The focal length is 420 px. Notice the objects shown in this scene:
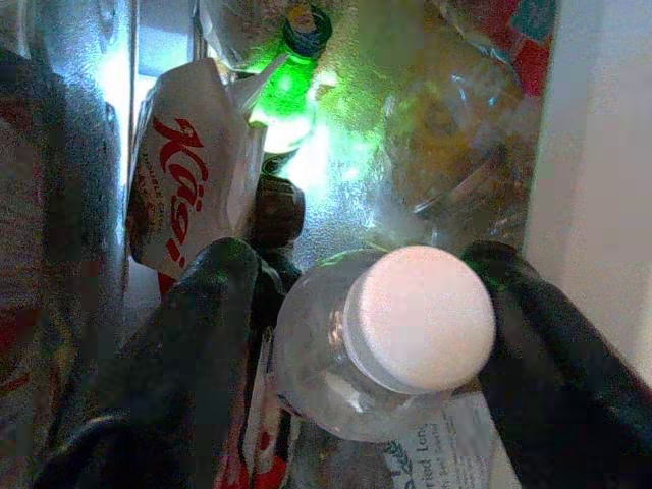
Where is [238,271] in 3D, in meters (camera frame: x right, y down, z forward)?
(-0.019, 0.006, 0.086)

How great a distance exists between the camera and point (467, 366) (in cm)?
7.3

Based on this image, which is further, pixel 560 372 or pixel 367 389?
pixel 367 389

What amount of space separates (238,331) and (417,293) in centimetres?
3.5

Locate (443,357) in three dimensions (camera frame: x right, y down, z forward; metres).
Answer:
(0.020, 0.020, 0.073)

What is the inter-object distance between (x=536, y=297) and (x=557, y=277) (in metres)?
0.03

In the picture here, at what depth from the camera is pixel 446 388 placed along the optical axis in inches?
2.91

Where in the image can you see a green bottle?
(292, 97)

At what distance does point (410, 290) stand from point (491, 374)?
0.094ft

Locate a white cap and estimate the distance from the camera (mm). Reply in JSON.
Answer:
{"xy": [421, 319], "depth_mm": 74}

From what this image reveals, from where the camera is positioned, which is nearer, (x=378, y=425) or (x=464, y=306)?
(x=464, y=306)

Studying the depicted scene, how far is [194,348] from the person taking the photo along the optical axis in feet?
0.21

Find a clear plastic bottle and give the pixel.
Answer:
(337, 378)

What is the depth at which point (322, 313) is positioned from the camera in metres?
0.10

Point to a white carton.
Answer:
(182,195)

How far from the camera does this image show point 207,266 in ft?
0.28

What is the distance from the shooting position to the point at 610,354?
0.209 ft

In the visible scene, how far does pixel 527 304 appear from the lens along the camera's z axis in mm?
76

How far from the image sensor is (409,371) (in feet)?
0.24
